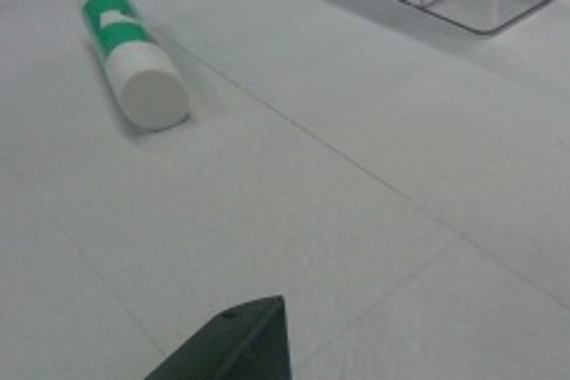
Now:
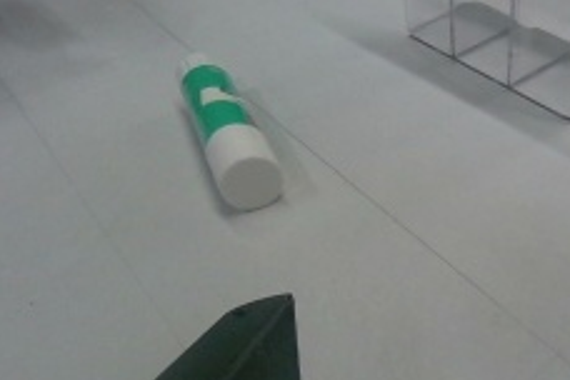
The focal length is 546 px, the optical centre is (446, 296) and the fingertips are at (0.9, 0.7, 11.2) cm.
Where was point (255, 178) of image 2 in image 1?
[158, 93]
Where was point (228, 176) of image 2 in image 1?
[129, 90]
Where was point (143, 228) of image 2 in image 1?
[46, 153]
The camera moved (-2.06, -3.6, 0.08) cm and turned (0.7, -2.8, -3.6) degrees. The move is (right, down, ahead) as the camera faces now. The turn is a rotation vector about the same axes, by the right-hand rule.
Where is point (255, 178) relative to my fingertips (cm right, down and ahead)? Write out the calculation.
In image 1: (158, 93)
Lens distortion: small
Without the rotation = (158, 93) rotated by (-0.7, 2.8, 3.6) degrees = (205, 89)
Disparity in y = 89 - 178 = -89 px
Pixels from centre = 89 - 296 = -207 px
Depth = (focal length * move down - pixels from centre * move ahead) / disparity = (546 * (-3.6) - (-207) * 0.08) / (-89) = (-1965.6 - (-16.56)) / (-89) = -1949.04 / (-89) = 21.9 cm
Right of the camera = (x - centre x) * depth / focal length = (255 - 446) * 21.9 / 546 = -7.7 cm
Down from the camera = (y - centre y) * depth / focal length = (178 - 296) * 21.9 / 546 = -4.7 cm
From the fingertips = (right, down, depth) - fingertips = (-7.7, -4.7, 21.9) - (0.9, 0.7, 11.2) = (-8.6, -5.4, 10.7) cm
Between the fingers? no
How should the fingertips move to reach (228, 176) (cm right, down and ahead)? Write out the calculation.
In image 1: (129, 90)
Lens distortion: small
Without the rotation = (129, 90) rotated by (-0.7, 2.8, 3.6) degrees = (178, 85)
Disparity in y = 85 - 176 = -91 px
Pixels from centre = 85 - 296 = -211 px
Depth = (focal length * move down - pixels from centre * move ahead) / disparity = (546 * (-3.6) - (-211) * 0.08) / (-91) = (-1965.6 - (-16.88)) / (-91) = -1948.72 / (-91) = 21.4 cm
Right of the camera = (x - centre x) * depth / focal length = (228 - 446) * 21.4 / 546 = -8.5 cm
Down from the camera = (y - centre y) * depth / focal length = (176 - 296) * 21.4 / 546 = -4.7 cm
From the fingertips = (right, down, depth) - fingertips = (-8.5, -4.7, 21.4) - (0.9, 0.7, 11.2) = (-9.4, -5.4, 10.2) cm
Between the fingers? no
